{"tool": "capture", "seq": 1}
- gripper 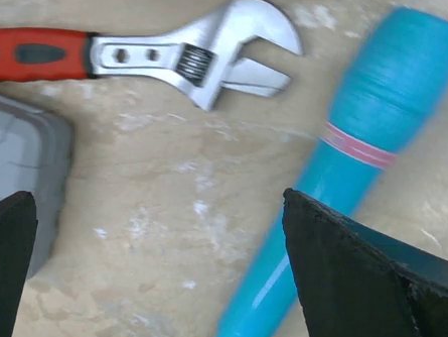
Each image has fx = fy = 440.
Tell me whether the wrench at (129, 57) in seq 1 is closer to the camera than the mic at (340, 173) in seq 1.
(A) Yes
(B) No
B

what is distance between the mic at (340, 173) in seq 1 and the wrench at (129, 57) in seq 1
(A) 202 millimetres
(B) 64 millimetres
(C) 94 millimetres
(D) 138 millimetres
D

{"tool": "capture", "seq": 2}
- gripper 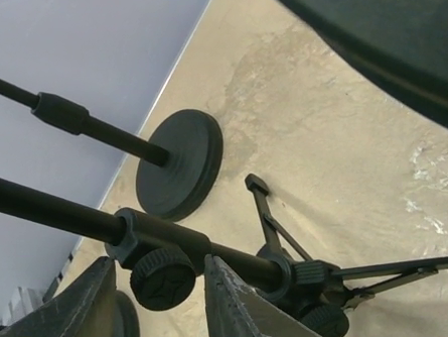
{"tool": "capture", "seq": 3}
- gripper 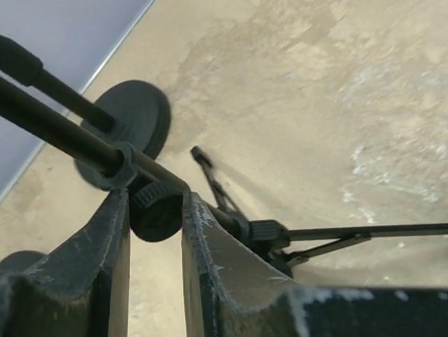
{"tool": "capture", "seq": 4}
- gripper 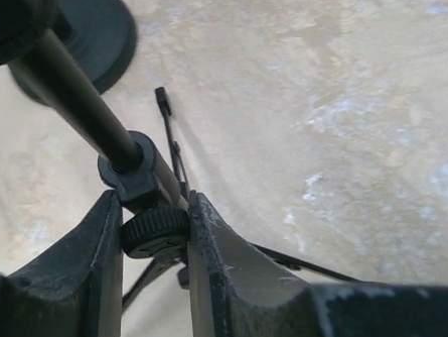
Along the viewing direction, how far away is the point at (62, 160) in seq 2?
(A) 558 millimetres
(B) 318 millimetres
A

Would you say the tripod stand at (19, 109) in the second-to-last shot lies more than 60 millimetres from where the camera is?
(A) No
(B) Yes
B

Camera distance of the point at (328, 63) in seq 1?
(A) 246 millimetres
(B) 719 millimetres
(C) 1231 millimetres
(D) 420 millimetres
A

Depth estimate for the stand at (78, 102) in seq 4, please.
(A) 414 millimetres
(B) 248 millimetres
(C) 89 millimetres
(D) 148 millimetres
C

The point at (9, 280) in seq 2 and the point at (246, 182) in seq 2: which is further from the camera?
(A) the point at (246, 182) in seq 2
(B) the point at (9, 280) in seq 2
B

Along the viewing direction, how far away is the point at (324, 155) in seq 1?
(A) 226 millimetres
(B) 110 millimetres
A

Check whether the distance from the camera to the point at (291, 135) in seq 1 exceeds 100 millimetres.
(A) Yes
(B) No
A

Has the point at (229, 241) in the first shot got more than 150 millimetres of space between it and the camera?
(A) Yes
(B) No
A

